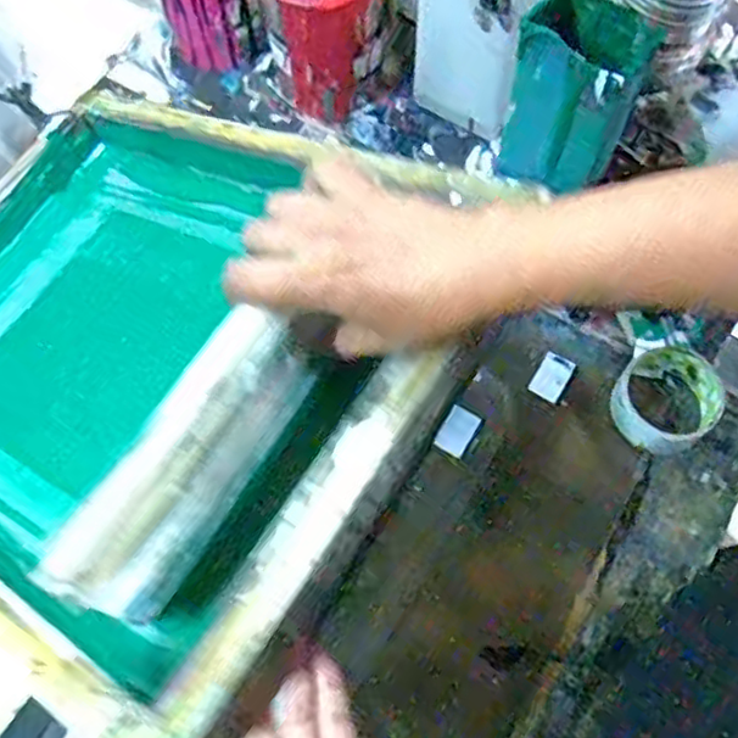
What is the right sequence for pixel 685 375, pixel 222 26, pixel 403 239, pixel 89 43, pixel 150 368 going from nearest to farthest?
pixel 403 239 → pixel 150 368 → pixel 685 375 → pixel 222 26 → pixel 89 43

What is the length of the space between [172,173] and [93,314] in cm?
14.5

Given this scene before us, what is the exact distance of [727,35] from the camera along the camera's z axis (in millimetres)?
838

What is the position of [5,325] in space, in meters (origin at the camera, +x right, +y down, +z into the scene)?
(-0.310, -0.037, 0.673)

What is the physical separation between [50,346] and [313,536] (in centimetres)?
34.9

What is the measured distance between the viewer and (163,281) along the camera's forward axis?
2.108 ft

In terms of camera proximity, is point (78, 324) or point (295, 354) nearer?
point (295, 354)

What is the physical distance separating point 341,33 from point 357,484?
45.5 centimetres

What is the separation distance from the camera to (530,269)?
37.1cm

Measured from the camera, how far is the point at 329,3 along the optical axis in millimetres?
656

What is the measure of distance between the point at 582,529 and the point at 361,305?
35.7 centimetres

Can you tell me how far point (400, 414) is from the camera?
43.8cm

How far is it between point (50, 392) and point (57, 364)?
2.8 cm

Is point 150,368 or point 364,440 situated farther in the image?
point 150,368

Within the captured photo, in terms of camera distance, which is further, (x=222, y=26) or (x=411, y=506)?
(x=222, y=26)

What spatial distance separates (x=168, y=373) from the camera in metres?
0.600

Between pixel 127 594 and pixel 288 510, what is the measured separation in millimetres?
90

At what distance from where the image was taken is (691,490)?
0.647 m

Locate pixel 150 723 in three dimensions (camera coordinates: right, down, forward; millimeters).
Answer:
(-106, 172, 383)

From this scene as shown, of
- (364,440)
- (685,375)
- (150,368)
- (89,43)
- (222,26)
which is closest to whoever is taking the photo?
(364,440)

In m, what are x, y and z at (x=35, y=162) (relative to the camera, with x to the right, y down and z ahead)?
(-0.305, -0.190, 0.721)

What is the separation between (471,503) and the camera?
65.6 cm

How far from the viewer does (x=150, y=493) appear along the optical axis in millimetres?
379
